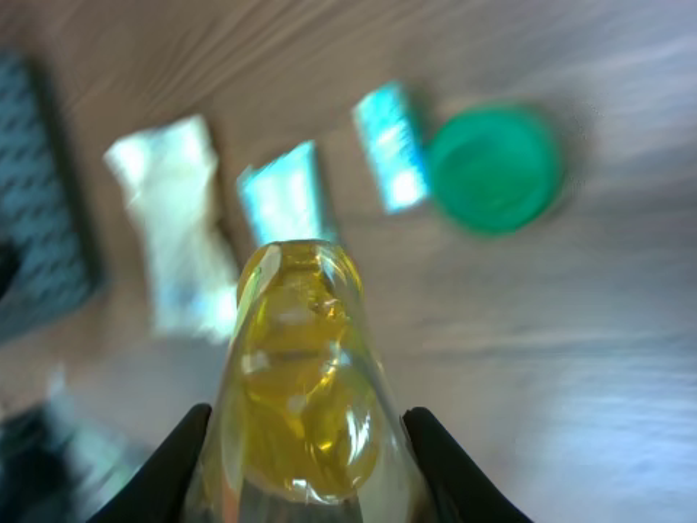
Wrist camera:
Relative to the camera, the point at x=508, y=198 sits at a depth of 23.5 centimeters.
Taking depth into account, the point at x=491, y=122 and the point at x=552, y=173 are 3.8 centimeters apart.
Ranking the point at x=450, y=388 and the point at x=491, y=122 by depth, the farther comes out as the point at x=450, y=388.
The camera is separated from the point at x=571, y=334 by 31.8 centimeters.
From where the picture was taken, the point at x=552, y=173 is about 22.3 centimeters away.
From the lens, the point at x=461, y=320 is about 36.1 centimeters away.
